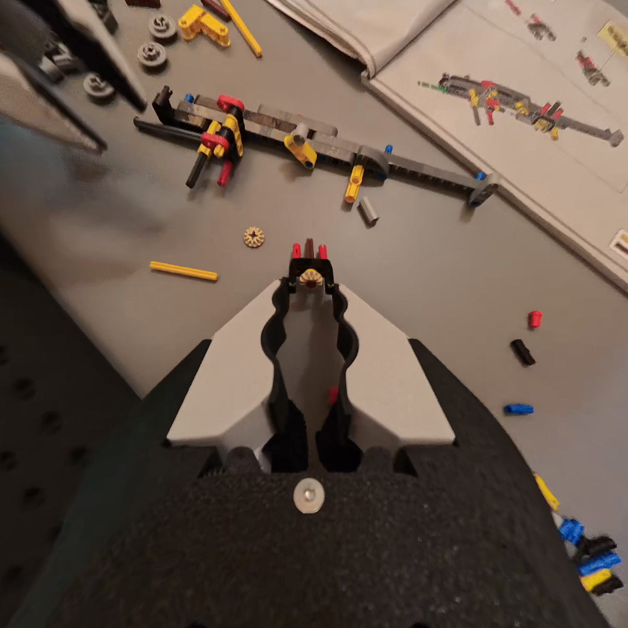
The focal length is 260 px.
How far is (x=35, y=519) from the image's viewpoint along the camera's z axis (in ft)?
0.384

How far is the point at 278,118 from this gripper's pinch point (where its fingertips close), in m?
0.118

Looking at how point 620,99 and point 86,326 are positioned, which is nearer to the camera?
point 86,326

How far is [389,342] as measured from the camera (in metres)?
0.093

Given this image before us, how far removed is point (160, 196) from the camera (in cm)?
16.7

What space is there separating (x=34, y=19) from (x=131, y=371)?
15.8 cm

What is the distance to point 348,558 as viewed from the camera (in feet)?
0.138

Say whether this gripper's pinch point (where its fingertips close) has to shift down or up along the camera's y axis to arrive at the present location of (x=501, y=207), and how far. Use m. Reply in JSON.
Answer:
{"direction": "up", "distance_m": 0.058}

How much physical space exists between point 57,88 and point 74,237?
107 millimetres

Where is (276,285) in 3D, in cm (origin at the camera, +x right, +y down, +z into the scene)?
(-1.8, -1.4, 12.6)

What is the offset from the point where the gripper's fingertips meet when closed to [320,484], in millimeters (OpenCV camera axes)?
(2, 49, -101)

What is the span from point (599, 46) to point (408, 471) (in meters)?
0.342

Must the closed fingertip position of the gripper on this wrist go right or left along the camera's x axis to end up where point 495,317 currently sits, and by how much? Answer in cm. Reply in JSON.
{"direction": "right", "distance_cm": 11.5}

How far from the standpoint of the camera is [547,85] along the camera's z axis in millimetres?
193

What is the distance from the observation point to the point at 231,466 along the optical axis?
57mm

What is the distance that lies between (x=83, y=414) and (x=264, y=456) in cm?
9.1

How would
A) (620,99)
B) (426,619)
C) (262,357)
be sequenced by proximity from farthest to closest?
(620,99)
(262,357)
(426,619)

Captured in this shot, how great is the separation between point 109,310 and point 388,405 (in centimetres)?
16.4

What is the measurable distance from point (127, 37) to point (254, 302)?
0.746 feet

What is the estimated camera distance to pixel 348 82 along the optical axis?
190 millimetres

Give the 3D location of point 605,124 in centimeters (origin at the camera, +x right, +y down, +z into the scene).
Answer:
(21.1, -13.8, 19.1)

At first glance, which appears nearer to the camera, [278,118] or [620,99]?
[278,118]

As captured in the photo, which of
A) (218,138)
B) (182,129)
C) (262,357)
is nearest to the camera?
(262,357)

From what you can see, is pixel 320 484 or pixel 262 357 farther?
pixel 262 357

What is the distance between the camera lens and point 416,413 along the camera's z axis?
0.226 ft

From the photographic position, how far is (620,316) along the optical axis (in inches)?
6.72

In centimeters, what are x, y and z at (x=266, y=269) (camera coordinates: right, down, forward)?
(-3.0, -2.8, 16.4)
